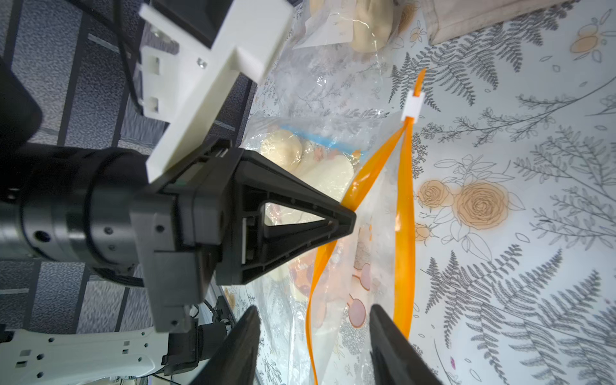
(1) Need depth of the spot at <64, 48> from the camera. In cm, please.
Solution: 44.4 cm.
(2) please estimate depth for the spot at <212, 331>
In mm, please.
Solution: 462 mm.
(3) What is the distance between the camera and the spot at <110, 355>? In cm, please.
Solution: 31.9 cm.
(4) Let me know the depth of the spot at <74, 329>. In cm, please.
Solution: 57.2 cm.
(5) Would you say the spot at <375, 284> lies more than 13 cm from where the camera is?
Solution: Yes.
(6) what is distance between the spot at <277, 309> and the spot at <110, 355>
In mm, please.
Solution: 248 mm.
